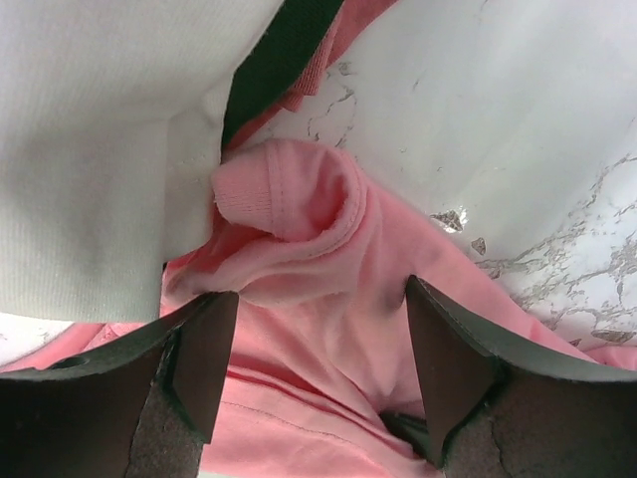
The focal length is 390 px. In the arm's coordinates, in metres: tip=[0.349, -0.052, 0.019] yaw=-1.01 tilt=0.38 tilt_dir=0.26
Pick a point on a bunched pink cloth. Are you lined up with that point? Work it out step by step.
Bunched pink cloth: pixel (328, 260)
Where the gripper would land: (319, 289)
Offset right in the image ≈ 0.002 m
Offset up in the image ≈ 0.019 m
Image right, in the arm's axes = (cos(yaw), sin(yaw)) = (cos(-1.01), sin(-1.01)) = (0.532, -0.847)
Image up, in the arm's axes = (-sin(yaw), cos(yaw)) = (0.847, 0.532)
Move = offset right × image right + offset up × image up = 0.002 × (0.532, -0.847) + 0.019 × (0.847, 0.532) = (0.017, 0.008) m
Goal = tip + move = (0.349, -0.052) + (0.017, 0.008) = (0.366, -0.044) m
Distance to move = √(0.017² + 0.008²) = 0.019 m
Lined up (within 0.02 m)? 0.019 < 0.02, so yes
